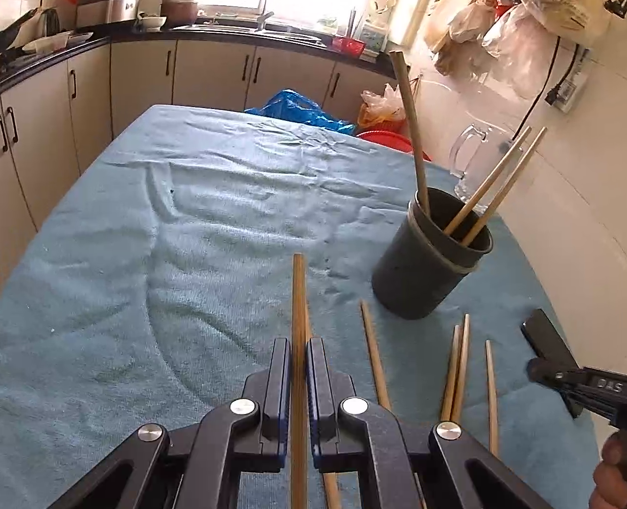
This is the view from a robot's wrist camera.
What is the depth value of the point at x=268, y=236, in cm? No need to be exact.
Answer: about 30 centimeters
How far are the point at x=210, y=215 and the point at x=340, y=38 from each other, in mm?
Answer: about 1388 millimeters
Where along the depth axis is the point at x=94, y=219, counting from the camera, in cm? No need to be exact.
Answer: about 24 centimeters
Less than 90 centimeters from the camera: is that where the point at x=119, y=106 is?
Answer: no
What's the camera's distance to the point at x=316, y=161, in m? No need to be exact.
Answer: about 0.44 meters
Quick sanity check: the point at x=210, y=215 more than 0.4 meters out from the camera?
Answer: no
